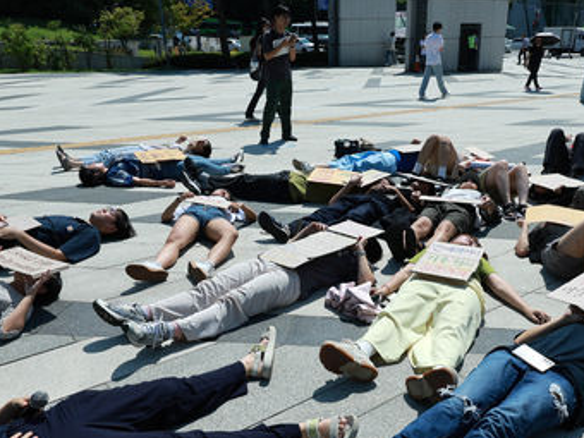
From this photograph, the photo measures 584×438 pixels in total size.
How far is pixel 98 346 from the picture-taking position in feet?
12.3

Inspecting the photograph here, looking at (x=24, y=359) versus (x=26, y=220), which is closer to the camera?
(x=24, y=359)

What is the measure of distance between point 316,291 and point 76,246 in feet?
7.57

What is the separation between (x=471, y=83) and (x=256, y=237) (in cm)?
1622

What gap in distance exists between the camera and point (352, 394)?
311 cm

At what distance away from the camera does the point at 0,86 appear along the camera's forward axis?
22556 mm

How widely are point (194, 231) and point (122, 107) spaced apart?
11557mm

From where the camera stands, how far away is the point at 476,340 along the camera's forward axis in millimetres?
3635

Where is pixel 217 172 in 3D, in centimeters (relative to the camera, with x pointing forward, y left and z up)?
(730, 94, 60)

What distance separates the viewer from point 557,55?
36.5 m

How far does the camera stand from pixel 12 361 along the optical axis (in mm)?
3590

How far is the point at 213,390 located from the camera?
9.79ft

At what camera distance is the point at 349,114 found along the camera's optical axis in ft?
43.0

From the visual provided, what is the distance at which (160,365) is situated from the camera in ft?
11.5

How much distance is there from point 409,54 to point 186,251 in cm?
1978

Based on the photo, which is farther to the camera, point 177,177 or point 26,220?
point 177,177

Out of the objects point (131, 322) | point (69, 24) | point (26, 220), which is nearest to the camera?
point (131, 322)

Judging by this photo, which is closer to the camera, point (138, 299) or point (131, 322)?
point (131, 322)

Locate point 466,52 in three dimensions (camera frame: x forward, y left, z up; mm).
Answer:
(23047, -7486, 7101)

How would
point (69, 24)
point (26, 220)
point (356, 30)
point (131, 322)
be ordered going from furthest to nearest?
point (69, 24)
point (356, 30)
point (26, 220)
point (131, 322)

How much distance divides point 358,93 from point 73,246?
13.0 metres

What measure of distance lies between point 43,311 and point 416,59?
20859mm

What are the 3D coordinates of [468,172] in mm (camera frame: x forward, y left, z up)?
(6385, -2101, 550)
